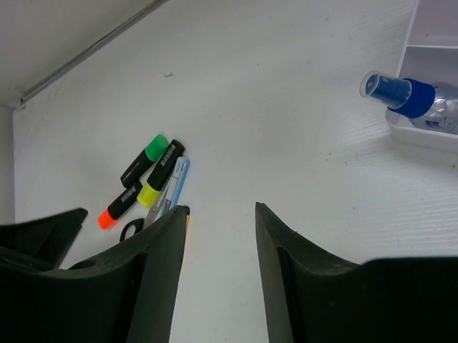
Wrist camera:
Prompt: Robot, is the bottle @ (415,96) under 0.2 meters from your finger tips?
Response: Yes.

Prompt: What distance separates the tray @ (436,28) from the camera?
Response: 0.243 meters.

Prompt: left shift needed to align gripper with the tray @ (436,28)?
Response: No.

